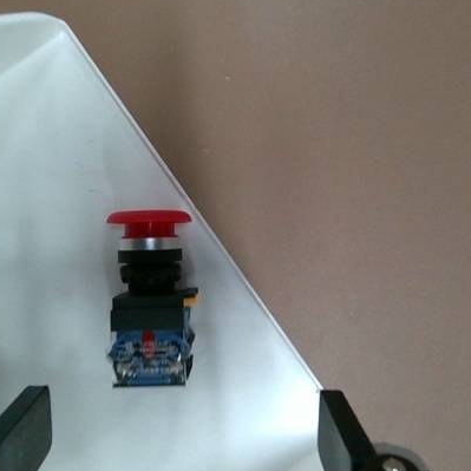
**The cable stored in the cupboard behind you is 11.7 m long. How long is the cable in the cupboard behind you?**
11.7 m

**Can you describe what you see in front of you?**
A white container with a slanting edge fills the left side of the view, and a red mushroom-head push-button switch with a black and blue body lies inside it. A plain brown surface is on the right. Dark gripper fingers show at the bottom corners.

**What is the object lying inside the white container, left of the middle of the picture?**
A red push-button switch

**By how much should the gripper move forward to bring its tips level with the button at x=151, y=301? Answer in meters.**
0.045 meters.

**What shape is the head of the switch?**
It is a wide, flattened mushroom shape.

